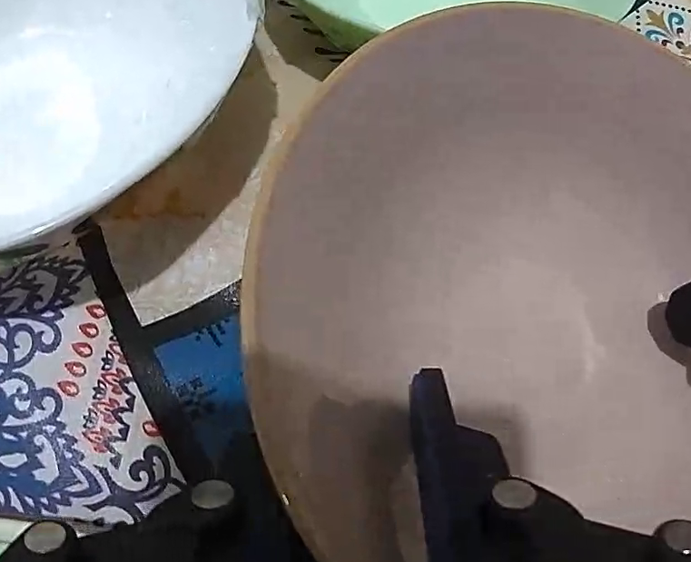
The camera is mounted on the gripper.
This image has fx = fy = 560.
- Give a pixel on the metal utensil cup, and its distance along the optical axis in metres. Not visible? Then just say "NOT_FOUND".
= NOT_FOUND
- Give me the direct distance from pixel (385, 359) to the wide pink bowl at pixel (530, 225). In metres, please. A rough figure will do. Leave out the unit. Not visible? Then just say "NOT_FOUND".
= 0.06
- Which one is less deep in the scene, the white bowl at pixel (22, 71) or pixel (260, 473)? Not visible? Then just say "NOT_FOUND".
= pixel (260, 473)
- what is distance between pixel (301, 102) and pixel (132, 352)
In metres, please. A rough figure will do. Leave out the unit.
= 0.09
